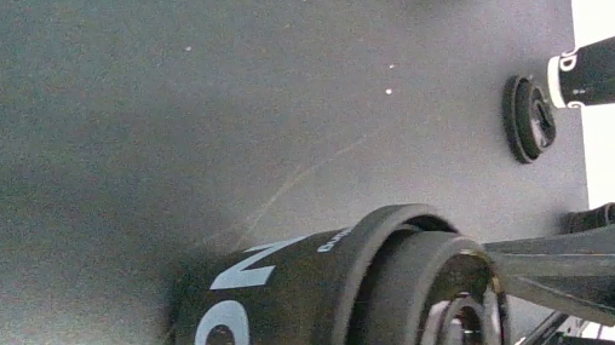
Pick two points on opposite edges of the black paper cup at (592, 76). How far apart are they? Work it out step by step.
Real span ≈ 6.7 cm
Opposite edges: (589, 45), (596, 104)
Apparent span = sqrt((596 - 589)^2 + (104 - 45)^2) = 59 px
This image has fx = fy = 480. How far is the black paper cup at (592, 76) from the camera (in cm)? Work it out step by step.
Distance = focal length * real span / apparent span = 480 * 6.7 / 59 = 54.5 cm
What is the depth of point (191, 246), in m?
0.187
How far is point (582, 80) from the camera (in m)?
0.541
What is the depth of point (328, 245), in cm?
13.4
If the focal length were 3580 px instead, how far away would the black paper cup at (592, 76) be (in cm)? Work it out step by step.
Distance = focal length * real span / apparent span = 3580 * 6.7 / 59 = 406.5 cm
